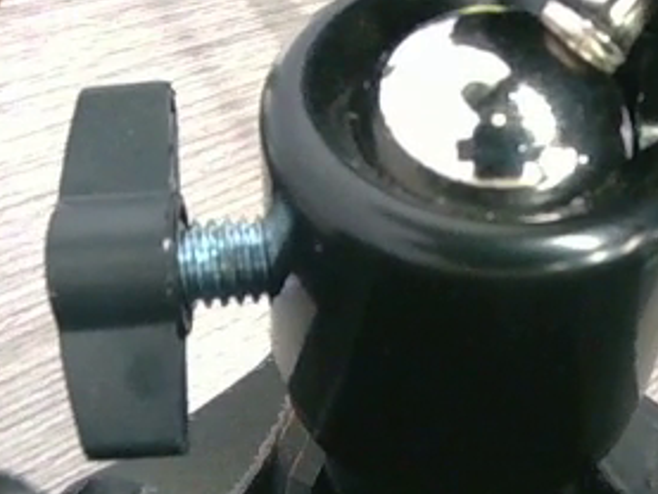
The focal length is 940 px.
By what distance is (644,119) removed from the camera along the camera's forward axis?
0.069 metres

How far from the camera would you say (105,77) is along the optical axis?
0.286 metres

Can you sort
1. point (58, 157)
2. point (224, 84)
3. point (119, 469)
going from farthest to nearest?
point (224, 84) > point (58, 157) > point (119, 469)

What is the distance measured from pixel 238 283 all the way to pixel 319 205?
1.5 centimetres

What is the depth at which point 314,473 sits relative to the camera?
3.46 inches

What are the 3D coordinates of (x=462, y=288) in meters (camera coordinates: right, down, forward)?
(0.009, 0.003, 0.062)

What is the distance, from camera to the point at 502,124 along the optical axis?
0.217 feet

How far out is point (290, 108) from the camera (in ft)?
0.229

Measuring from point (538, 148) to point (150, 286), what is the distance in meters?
0.033

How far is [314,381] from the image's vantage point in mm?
77

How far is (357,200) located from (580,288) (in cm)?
1.6

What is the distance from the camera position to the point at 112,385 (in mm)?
82

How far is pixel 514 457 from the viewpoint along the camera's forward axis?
7.5cm

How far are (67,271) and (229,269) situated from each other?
13 millimetres

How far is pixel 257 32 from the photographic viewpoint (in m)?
0.314

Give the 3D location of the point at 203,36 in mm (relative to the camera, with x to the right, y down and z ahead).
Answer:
(-40, -68, 306)

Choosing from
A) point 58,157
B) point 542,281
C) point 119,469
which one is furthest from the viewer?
point 58,157

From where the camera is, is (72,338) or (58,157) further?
(58,157)

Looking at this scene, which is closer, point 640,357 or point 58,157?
point 640,357

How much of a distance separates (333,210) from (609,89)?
0.023 metres

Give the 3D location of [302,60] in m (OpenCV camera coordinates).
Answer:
(-0.002, -0.014, 0.072)

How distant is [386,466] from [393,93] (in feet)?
0.102

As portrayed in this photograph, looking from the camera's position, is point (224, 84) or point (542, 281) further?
point (224, 84)
